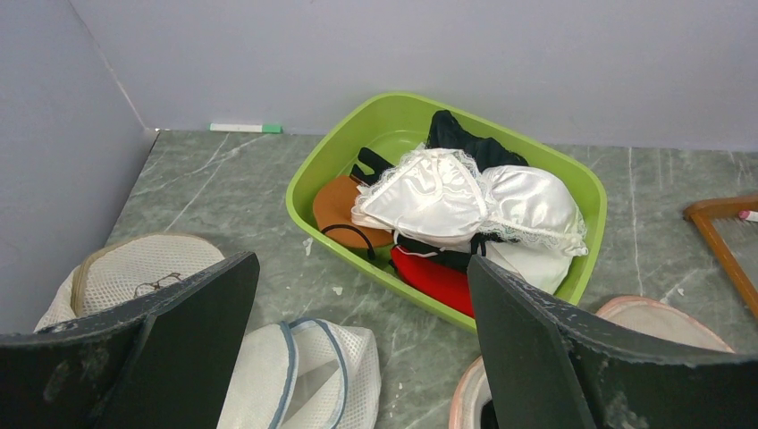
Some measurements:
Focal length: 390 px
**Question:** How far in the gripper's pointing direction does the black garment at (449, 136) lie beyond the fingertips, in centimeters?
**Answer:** Roughly 32.5 centimeters.

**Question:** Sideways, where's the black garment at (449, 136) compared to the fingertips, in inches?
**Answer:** 3.8 inches to the right to line up with the black garment at (449, 136).

